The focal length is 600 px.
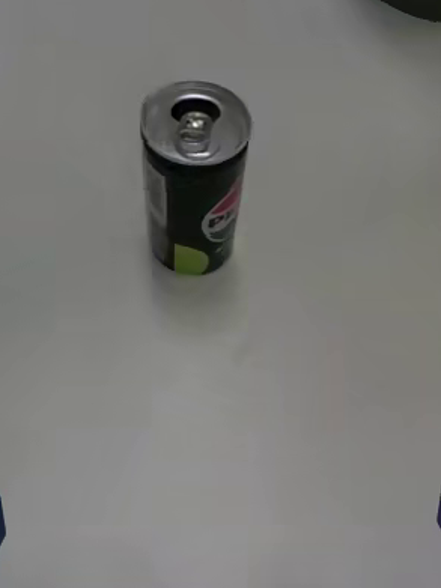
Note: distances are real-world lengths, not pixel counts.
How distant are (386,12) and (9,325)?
1.271 ft

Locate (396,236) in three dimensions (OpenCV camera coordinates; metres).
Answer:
(0.115, -0.037, 0.389)

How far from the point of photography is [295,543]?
0.290 meters

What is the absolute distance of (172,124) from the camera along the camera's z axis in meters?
0.282

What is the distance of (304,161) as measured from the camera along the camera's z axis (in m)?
0.411

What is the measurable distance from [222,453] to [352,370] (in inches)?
3.59

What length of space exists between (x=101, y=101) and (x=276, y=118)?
4.80 inches

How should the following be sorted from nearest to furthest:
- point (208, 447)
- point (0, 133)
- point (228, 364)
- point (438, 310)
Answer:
point (208, 447)
point (228, 364)
point (438, 310)
point (0, 133)

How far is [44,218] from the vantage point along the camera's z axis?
1.208ft

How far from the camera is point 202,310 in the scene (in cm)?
34.8

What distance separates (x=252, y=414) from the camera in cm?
32.1

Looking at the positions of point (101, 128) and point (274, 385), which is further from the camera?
point (101, 128)

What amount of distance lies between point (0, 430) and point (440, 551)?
0.237 meters

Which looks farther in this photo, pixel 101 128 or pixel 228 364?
pixel 101 128

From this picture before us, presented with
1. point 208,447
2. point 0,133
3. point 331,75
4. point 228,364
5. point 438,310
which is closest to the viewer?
point 208,447

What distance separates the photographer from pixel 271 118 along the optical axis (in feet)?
1.400

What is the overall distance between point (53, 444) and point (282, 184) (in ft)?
0.723

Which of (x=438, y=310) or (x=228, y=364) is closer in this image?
(x=228, y=364)

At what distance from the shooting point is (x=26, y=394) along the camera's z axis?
0.314 metres

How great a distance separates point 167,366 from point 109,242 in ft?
0.290

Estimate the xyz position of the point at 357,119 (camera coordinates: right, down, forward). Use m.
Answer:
(0.099, -0.125, 0.435)

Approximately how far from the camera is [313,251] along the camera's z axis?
0.377 m

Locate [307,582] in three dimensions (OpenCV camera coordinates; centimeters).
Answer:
(4.3, 14.3, 28.2)
